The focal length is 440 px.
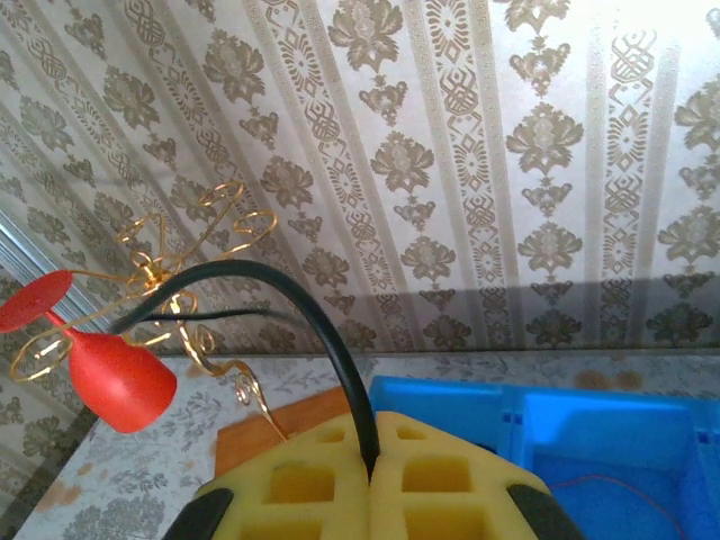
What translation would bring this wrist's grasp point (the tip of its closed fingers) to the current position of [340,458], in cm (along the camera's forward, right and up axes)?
(-2.1, -0.5, 0.5)

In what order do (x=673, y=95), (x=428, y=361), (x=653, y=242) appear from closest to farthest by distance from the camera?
1. (x=673, y=95)
2. (x=653, y=242)
3. (x=428, y=361)

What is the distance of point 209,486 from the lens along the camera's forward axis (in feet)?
0.21

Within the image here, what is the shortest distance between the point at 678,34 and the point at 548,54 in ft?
0.31

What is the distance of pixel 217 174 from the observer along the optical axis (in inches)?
21.04

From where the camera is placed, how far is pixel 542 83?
386 millimetres

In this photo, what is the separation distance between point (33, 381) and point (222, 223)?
1.492 ft

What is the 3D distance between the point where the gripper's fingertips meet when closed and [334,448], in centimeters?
2.0

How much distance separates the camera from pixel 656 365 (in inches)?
20.73

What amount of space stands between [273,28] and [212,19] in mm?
62

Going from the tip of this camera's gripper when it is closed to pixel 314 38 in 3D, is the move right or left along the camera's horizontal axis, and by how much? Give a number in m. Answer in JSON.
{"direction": "left", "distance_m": 0.046}

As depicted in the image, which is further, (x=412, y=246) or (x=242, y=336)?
(x=242, y=336)

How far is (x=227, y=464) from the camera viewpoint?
57.7 cm

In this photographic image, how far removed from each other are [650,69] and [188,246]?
0.58 m

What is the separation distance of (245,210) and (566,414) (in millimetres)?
434

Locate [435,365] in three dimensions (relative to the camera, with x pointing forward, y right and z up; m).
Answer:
(0.623, 0.103, -0.135)

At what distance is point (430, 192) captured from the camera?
0.49 m

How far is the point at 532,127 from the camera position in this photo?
1.358 ft

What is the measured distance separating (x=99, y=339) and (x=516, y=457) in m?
0.41

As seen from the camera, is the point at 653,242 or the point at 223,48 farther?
the point at 653,242

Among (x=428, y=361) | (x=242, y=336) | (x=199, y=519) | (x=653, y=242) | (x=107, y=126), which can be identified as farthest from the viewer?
(x=242, y=336)

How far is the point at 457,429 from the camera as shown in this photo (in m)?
0.50

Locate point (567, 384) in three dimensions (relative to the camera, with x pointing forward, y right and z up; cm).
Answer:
(54.3, 25.4, -14.2)

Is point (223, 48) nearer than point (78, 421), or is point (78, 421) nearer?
point (223, 48)

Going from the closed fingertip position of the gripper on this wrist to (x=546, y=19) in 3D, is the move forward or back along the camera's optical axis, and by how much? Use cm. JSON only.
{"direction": "forward", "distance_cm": 26.0}

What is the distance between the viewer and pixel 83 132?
0.53m

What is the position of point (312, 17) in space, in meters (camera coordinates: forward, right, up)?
(0.391, -0.046, 0.226)
